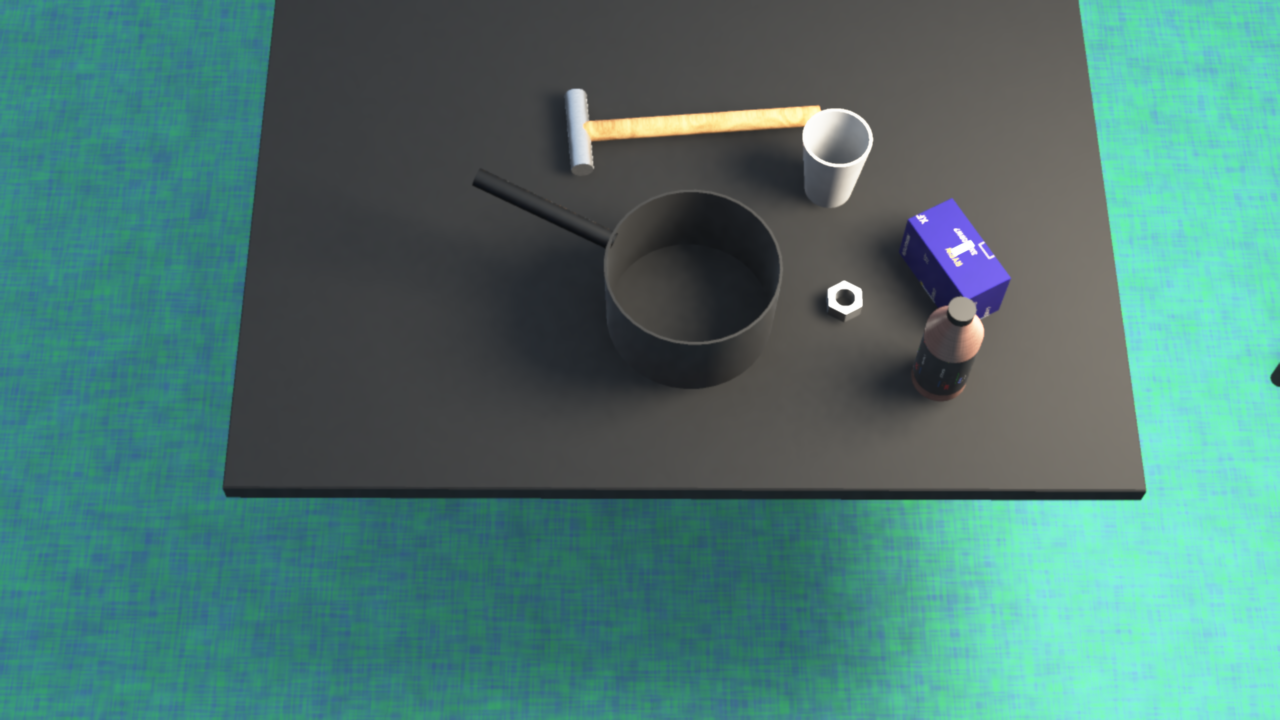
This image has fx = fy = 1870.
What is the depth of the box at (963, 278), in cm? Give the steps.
Real size ≈ 14.1 cm
Opposite edges: (917, 215), (989, 313)
Size in pixels = sqrt((989 - 917)^2 + (313 - 215)^2) = 122 px
Depth = focal length * real size / size in pixels = 1870 * 14.1 / 122 = 216.1 cm
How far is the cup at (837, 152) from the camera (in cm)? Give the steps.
Real size ≈ 11.7 cm
Opposite edges: (837, 109), (837, 206)
Size in pixels = 206 - 109 = 97 px
Depth = focal length * real size / size in pixels = 1870 * 11.7 / 97 = 225.6 cm
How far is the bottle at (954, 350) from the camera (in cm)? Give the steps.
Real size ≈ 6.2 cm
Opposite edges: (921, 339), (975, 357)
Size in pixels = sqrt((975 - 921)^2 + (357 - 339)^2) = 57 px
Depth = focal length * real size / size in pixels = 1870 * 6.2 / 57 = 203.4 cm
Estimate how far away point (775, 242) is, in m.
2.104
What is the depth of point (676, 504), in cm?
273.5
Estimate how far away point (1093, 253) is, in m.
2.238
